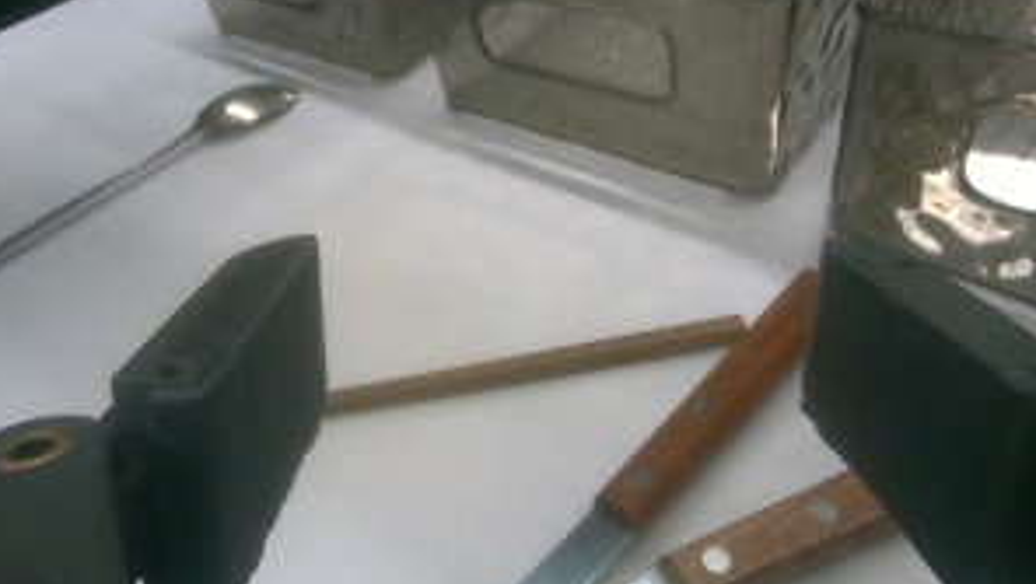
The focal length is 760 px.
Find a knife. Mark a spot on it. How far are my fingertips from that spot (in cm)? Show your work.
Where the fingertips would meet: at (556, 275), depth ~ 11.2 cm
Knife: at (708, 393), depth ~ 19.4 cm
Forward = object depth - fingertip depth = 19.4 - 11.2 = 8.2 cm
Right of the fingertips ~ 4.5 cm
Down from the fingertips ~ 3.5 cm
Straight-line distance = sqrt(forward**2 + right**2 + down**2) = sqrt(8.2**2 + 4.5**2 + 3.5**2) = 10.0 cm
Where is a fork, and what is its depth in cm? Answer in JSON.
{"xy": [785, 529], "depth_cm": 16.5}
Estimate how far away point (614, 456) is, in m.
0.200
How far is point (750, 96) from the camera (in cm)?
23.6
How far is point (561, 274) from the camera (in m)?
0.252
